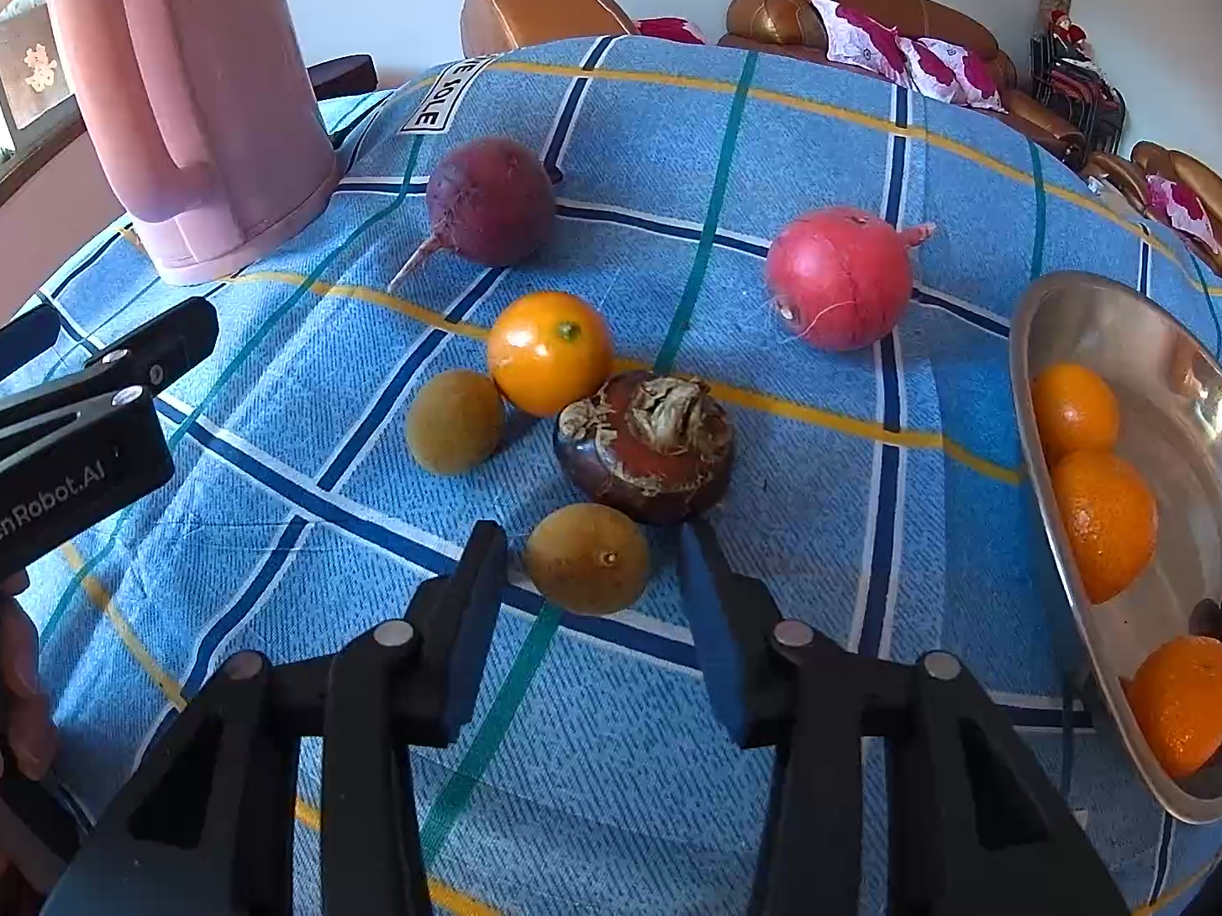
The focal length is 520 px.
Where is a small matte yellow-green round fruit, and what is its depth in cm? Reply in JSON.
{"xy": [587, 564], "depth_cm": 10.5}
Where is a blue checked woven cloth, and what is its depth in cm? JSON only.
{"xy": [666, 776], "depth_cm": 8.9}
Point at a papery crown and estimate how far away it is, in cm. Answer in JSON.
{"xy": [667, 409], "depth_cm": 12.1}
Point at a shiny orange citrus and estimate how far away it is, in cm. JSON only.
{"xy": [550, 354], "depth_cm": 13.0}
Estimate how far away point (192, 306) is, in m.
0.114
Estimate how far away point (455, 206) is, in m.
0.175
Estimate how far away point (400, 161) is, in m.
0.242
